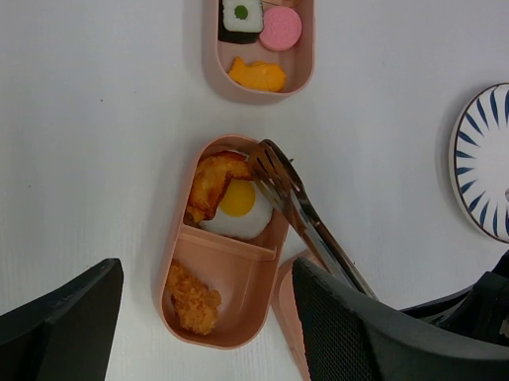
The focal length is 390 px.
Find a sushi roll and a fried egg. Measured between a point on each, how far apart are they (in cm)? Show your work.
Sushi roll: pixel (240, 15), depth ≈ 36.1 cm
Fried egg: pixel (238, 202), depth ≈ 37.2 cm
Gap across the image ≈ 17.7 cm
Depth gap = 37.2 − 36.1 = 1.1 cm
Straight-line distance = √(gap across the image² + depth gap²) = √(17.7² + 1.1²) = 17.7 cm
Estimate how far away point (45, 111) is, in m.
0.34
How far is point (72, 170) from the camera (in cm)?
34.7
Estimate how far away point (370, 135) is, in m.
0.44
